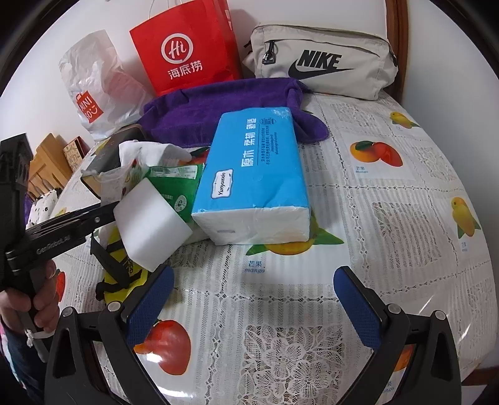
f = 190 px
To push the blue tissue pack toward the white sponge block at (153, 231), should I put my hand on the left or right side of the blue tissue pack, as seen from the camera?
Right.
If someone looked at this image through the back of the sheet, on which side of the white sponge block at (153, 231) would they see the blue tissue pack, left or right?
Left.
